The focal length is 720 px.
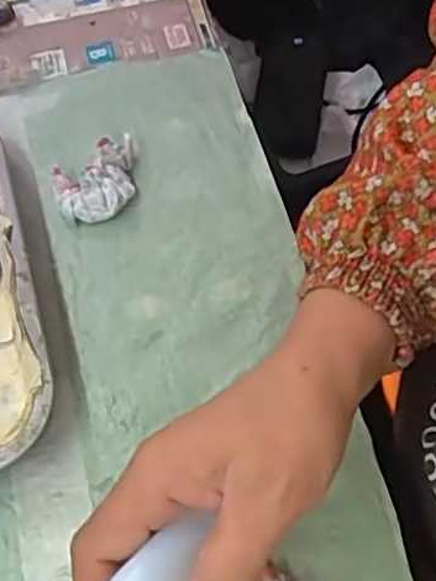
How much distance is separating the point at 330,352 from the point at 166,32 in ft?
1.06

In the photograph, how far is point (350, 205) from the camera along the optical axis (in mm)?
331

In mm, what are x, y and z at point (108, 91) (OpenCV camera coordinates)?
(-73, -131, 491)

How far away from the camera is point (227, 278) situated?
42.6cm

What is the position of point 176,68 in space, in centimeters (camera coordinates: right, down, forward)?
(-2.9, -15.1, 50.9)

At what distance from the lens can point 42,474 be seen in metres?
0.37

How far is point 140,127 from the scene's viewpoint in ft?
1.57

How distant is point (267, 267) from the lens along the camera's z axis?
0.43 meters

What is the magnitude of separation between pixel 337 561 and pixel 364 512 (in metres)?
0.03

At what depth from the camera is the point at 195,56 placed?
1.686 ft

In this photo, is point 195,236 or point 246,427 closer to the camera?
point 246,427

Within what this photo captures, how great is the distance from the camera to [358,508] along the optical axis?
35.7cm

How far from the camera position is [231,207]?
0.45 metres

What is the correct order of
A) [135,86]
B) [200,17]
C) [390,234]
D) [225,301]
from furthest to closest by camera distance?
1. [200,17]
2. [135,86]
3. [225,301]
4. [390,234]

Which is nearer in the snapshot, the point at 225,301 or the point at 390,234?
the point at 390,234

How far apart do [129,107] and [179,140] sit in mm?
40

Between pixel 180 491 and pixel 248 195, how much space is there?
229 millimetres

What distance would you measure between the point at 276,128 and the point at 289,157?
38 millimetres

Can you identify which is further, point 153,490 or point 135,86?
point 135,86

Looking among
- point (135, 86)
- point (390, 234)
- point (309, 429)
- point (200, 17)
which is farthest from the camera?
point (200, 17)

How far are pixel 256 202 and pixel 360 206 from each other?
0.14 metres

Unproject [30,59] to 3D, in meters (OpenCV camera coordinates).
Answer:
(-0.133, -0.162, 0.523)

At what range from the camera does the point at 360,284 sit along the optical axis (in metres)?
0.31
